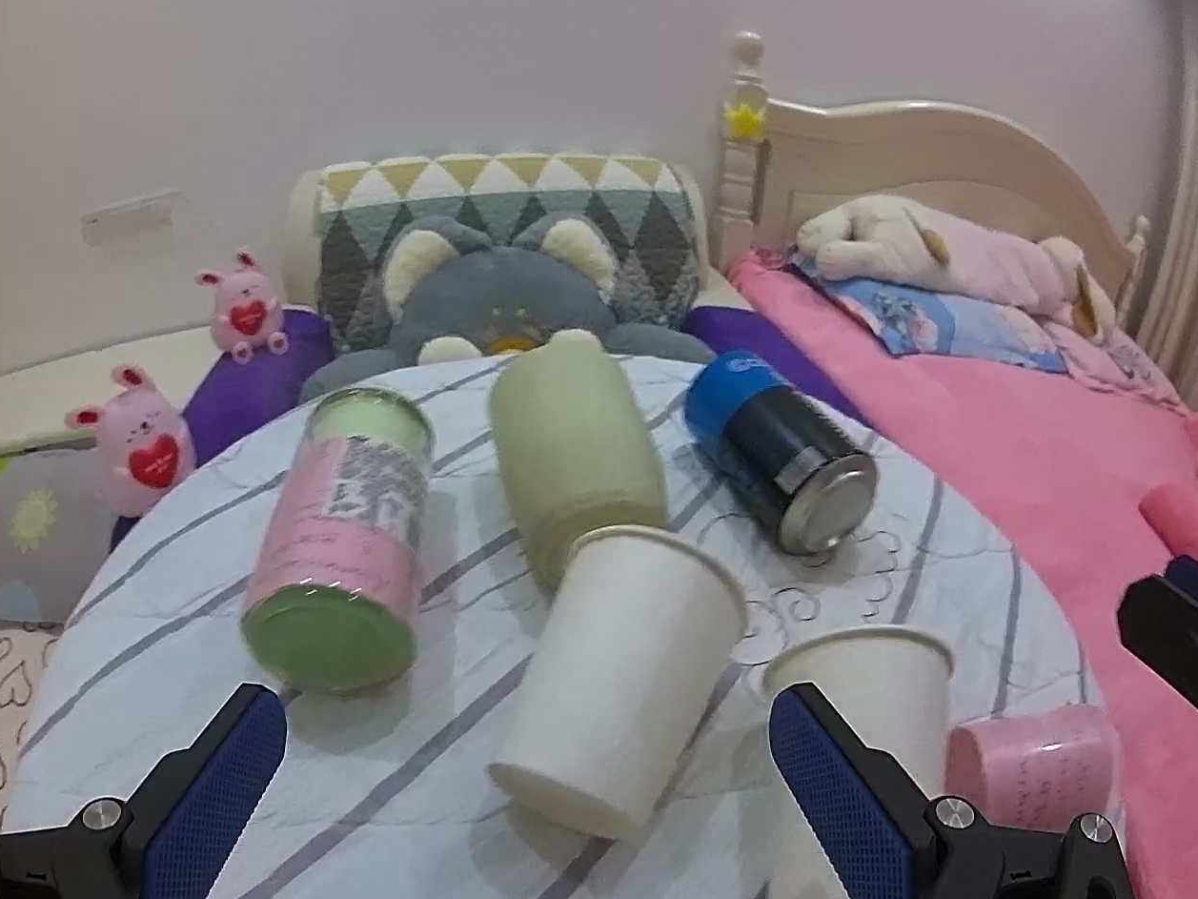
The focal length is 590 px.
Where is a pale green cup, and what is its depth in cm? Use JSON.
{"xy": [576, 454], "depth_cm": 24.3}
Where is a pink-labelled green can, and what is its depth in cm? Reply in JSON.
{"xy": [337, 560], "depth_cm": 19.2}
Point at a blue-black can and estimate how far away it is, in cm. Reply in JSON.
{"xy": [783, 454], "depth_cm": 26.1}
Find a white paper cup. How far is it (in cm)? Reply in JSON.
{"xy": [619, 679], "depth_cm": 16.5}
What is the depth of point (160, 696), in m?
0.210
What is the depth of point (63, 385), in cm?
99.4
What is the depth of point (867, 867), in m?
0.066
